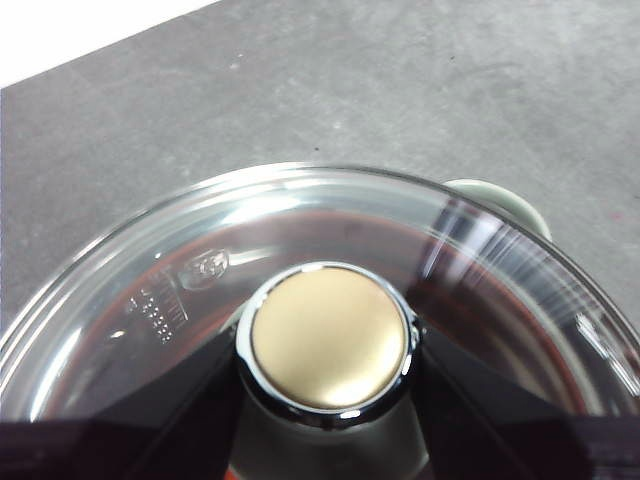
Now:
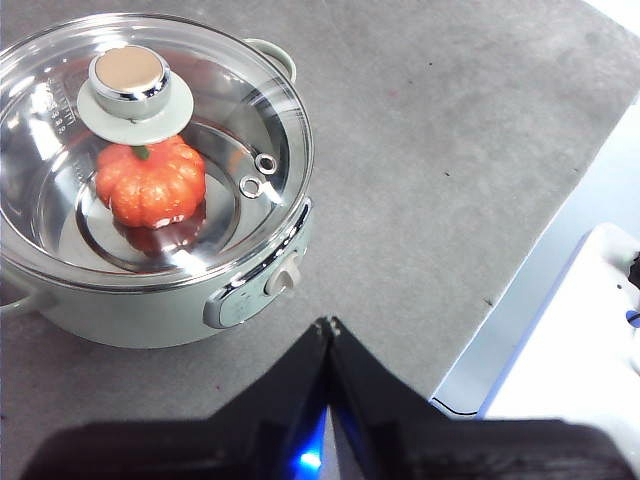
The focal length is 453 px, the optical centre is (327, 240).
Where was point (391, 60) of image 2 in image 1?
[601, 167]
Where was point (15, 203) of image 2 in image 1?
out of view
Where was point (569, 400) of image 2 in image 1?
out of view
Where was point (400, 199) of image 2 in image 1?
out of view
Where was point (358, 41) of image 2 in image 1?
[547, 144]
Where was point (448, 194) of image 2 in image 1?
out of view
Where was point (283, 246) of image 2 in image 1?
out of view
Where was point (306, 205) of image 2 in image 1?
out of view
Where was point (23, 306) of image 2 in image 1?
out of view
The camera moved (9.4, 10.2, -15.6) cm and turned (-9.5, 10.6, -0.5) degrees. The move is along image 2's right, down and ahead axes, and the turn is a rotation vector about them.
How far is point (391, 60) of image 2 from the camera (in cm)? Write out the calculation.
Same point in image 1: (601, 167)
Lens distortion: small
Without the rotation = (601, 167) rotated by (9.5, -10.6, 0.5) degrees = (506, 99)
Shift in x = 506 - 391 = 115 px
Pixels from centre = 506 - 327 = 179 px
Depth = (focal length * move right - pixels from centre * move ahead) / shift = (453 * 9.4 - 179 * (-15.6)) / 115 = (4258.2 - (-2792.4)) / 115 = 7050.6 / 115 = 61.3 cm
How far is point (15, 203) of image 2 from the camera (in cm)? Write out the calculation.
Same point in image 1: out of view, so can't triangulate
Depth by eye ~ 31.3 cm
